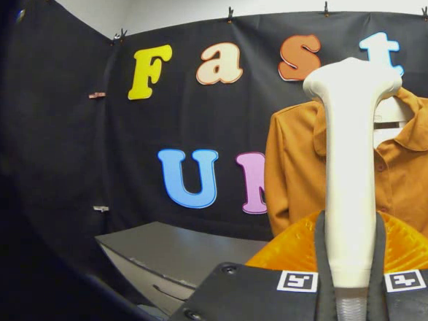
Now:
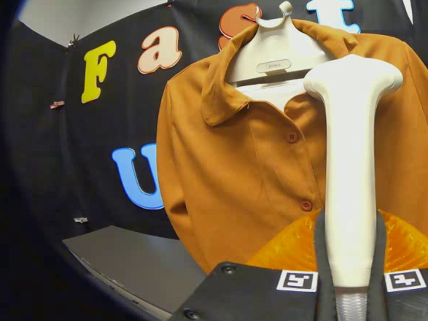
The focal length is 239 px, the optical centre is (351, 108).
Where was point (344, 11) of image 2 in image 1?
[391, 52]
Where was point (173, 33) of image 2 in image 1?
[234, 50]
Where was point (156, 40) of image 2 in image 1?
[216, 54]
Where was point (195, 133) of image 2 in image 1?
[306, 159]
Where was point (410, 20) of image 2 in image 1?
out of view
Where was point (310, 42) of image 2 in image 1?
[394, 103]
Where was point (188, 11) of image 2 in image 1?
[249, 30]
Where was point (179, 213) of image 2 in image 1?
[281, 218]
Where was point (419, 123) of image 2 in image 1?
out of view
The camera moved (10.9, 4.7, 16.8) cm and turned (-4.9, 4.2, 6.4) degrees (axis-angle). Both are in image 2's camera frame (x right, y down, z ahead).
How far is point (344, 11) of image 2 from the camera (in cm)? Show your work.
Same point in image 1: (391, 52)
Lens distortion: too large to triangulate
Estimated depth ~ 101.1 cm
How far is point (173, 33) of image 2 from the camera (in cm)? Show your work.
Same point in image 1: (234, 50)
Lens distortion: too large to triangulate
Estimated depth ~ 79.1 cm
